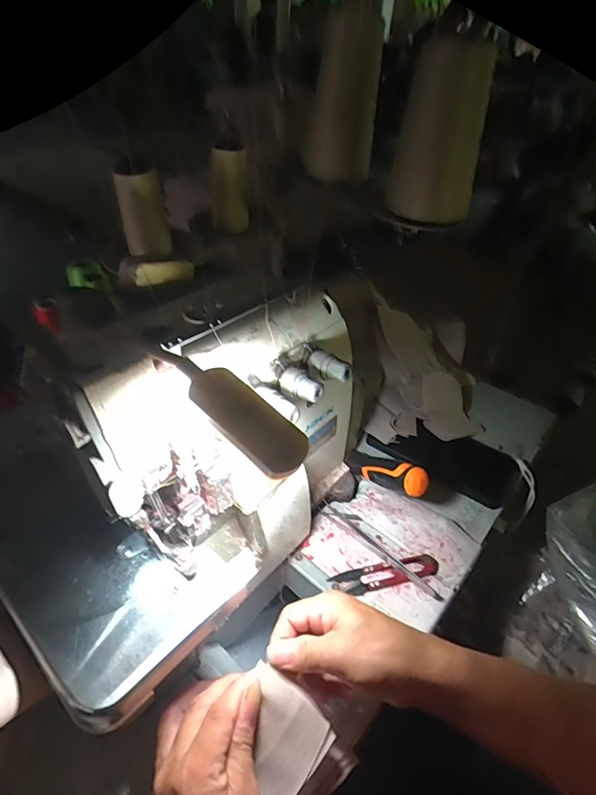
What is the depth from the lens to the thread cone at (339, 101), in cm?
54.0
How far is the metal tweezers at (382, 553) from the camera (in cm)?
44.3
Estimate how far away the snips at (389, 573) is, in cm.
42.3
